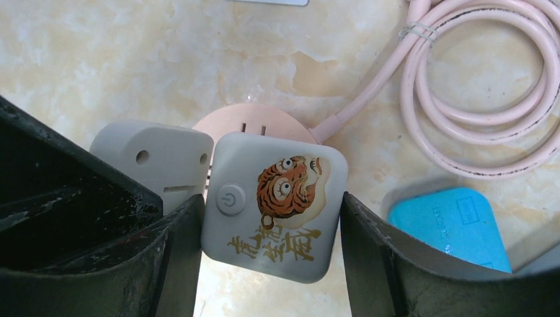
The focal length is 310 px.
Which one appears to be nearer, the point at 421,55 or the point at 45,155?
the point at 45,155

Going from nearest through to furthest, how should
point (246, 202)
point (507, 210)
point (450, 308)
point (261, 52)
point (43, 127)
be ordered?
point (450, 308), point (43, 127), point (246, 202), point (507, 210), point (261, 52)

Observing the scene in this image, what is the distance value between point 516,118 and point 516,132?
0.41 inches

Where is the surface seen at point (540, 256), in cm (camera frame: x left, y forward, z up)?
(-15.3, 17.9, -5.7)

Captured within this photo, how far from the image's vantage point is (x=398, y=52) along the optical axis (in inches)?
7.42

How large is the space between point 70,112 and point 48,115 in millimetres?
23

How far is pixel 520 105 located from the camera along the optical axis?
0.18 meters

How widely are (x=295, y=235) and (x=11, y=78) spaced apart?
0.30 metres

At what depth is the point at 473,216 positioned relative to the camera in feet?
0.57

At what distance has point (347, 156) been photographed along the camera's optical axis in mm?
205

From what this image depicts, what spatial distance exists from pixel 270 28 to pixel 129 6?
119 mm

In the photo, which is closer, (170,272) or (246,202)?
(170,272)

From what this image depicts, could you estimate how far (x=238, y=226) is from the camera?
5.06 inches

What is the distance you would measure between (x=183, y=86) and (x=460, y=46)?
0.19 meters

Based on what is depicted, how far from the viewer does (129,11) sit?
24.5 cm

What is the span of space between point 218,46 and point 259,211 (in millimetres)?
148

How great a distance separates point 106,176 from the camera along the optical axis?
0.09m

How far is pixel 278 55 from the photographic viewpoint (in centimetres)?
21.7

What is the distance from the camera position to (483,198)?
172mm

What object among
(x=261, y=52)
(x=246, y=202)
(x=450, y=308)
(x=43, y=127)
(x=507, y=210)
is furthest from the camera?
(x=261, y=52)

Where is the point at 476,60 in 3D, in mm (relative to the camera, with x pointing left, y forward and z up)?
(-121, 189, 60)

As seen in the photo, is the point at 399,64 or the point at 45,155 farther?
the point at 399,64

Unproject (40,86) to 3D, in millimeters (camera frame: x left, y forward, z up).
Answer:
(203, 263, 61)
